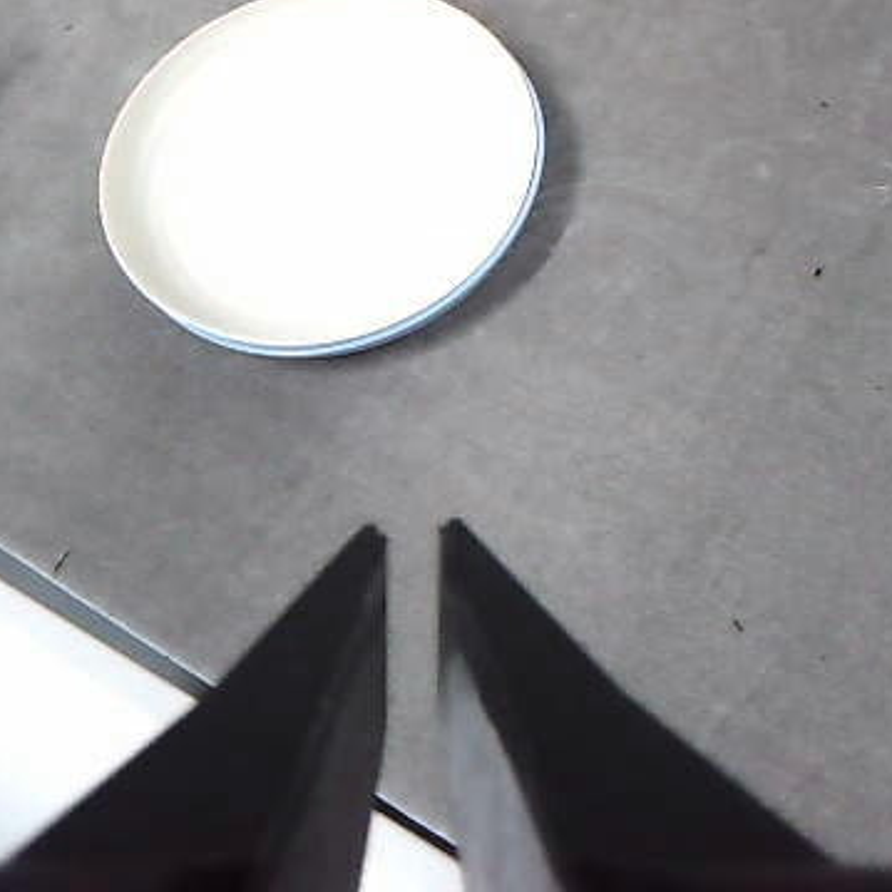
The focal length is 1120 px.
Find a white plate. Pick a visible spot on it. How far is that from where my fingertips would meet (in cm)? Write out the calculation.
Where the fingertips would meet: at (416, 561), depth: about 12.3 cm
White plate: at (316, 157), depth: about 53.6 cm
Forward = object depth - fingertip depth = 53.6 - 12.3 = 41.3 cm
Right of the fingertips: about -4.5 cm
Down from the fingertips: about -9.4 cm
Distance = sqrt(forward^2 + right^2 + down^2) = sqrt(41.3^2 + (-4.5)^2 + (-9.4)^2) = 42.6 cm
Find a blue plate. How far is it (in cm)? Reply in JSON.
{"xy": [341, 346], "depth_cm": 46.3}
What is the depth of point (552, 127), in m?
0.523
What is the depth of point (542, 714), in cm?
8.2
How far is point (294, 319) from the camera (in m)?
0.486
